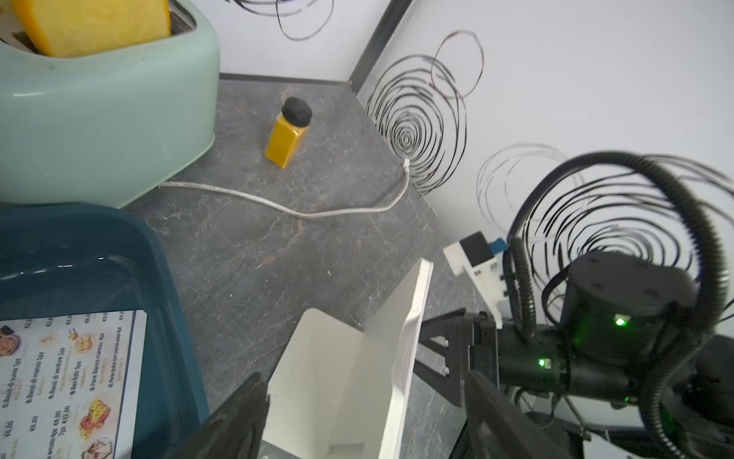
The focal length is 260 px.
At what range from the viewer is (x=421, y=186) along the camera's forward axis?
2.324 feet

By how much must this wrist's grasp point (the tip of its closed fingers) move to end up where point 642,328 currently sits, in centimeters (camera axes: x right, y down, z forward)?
(18.8, 1.1, 7.8)

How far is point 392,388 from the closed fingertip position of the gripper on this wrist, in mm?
78

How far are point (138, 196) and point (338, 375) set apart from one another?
320 mm

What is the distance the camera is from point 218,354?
11.50 inches

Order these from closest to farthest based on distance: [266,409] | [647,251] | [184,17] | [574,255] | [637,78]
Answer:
[266,409] → [184,17] → [637,78] → [647,251] → [574,255]

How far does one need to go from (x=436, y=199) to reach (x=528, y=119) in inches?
10.12

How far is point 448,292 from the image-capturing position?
21.66 inches

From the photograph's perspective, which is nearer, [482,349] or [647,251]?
[482,349]

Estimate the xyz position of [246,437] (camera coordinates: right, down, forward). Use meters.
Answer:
(-0.036, 0.059, 0.078)

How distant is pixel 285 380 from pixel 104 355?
0.175 meters

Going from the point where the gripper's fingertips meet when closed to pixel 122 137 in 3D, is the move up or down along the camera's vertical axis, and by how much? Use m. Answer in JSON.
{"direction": "up", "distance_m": 0.133}

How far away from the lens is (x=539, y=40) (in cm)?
45.8

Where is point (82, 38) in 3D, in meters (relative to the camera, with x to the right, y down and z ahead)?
(-0.216, -0.139, 0.196)

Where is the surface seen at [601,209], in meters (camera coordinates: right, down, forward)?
(0.438, -0.039, 0.472)

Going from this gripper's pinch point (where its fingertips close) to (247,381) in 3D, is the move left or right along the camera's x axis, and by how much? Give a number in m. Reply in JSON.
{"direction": "left", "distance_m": 0.039}

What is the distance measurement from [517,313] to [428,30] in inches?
23.59

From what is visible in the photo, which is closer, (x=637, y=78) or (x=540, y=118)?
(x=637, y=78)

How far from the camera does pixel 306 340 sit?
342 millimetres

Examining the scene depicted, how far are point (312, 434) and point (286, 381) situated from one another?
0.064 m

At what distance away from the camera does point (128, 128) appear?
23.8cm

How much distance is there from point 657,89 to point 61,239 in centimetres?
77.3

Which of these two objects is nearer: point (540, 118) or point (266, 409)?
point (266, 409)

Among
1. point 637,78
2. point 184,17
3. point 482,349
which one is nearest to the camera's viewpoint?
point 482,349

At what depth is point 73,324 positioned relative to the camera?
0.238m

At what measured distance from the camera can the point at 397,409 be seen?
0.495 ft

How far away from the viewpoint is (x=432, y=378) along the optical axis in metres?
0.230
